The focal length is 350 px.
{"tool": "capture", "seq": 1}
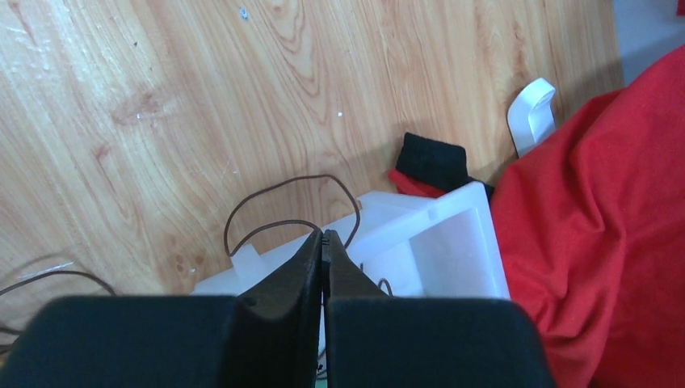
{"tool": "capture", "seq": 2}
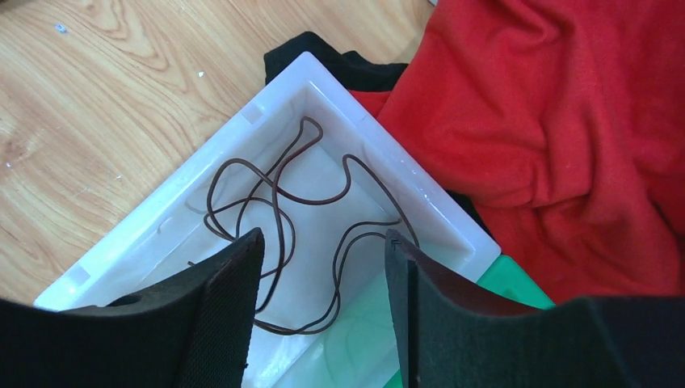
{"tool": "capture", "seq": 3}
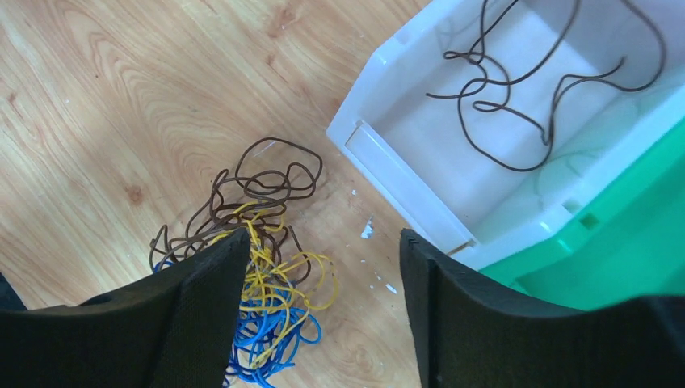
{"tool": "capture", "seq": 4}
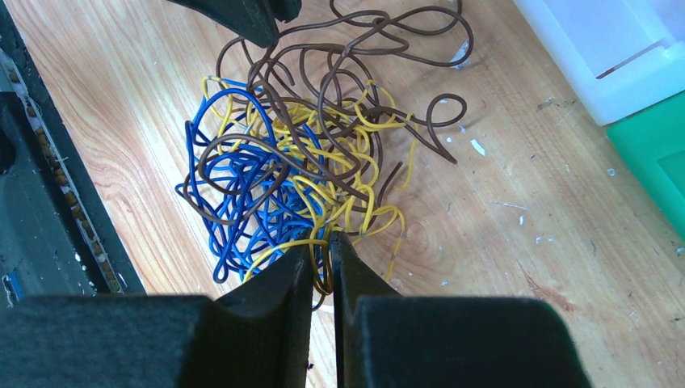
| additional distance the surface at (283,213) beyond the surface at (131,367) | 5.1 inches |
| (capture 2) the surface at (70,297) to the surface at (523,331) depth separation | 3.4 inches |
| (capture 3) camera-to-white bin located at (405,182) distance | 7.9 inches |
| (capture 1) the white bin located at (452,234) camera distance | 8.1 inches |
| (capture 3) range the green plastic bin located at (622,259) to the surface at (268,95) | 10.4 inches |
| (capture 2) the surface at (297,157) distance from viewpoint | 8.5 inches |
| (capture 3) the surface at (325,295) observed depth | 9.4 inches |
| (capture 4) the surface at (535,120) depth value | 6.0 inches |
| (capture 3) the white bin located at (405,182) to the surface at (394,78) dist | 2.3 inches |
